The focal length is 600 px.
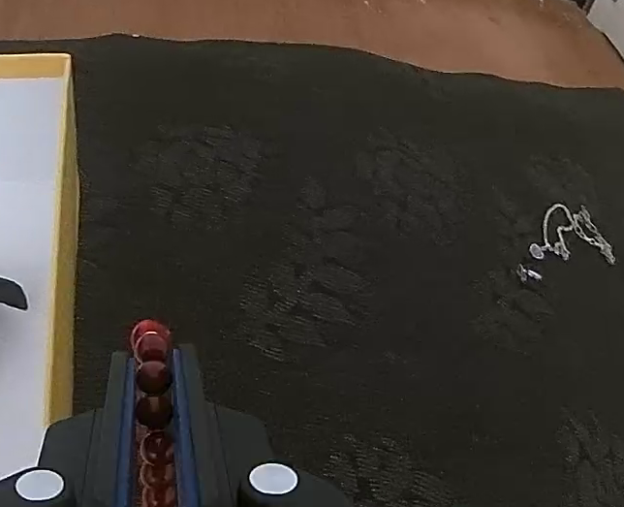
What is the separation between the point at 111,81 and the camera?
1.451ft

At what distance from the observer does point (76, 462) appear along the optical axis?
83 mm

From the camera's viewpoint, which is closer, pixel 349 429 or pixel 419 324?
pixel 349 429

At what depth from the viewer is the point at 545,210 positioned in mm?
485

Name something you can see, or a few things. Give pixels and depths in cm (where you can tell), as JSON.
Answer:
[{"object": "yellow-rimmed white box", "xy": [69, 210]}, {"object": "silver chain", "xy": [570, 234]}, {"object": "dark textured cloth", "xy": [336, 221], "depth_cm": 41.7}]

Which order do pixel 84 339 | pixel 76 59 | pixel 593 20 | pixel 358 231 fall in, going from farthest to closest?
1. pixel 593 20
2. pixel 76 59
3. pixel 358 231
4. pixel 84 339

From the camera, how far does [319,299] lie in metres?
0.38

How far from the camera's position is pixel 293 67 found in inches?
19.87

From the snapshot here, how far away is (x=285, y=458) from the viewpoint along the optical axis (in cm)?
31.4

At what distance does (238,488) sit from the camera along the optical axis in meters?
0.08

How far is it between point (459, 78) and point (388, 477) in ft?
1.30

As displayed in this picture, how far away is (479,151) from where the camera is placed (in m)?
0.51

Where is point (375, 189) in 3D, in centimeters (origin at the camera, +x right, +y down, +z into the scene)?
(4.8, -4.7, 44.4)

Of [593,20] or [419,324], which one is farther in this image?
[593,20]

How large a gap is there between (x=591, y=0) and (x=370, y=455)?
2.04 meters

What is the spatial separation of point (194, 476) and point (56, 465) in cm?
2.2

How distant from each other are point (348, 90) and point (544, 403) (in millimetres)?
299

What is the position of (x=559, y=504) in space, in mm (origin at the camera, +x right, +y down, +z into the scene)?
(170, 158, 340)
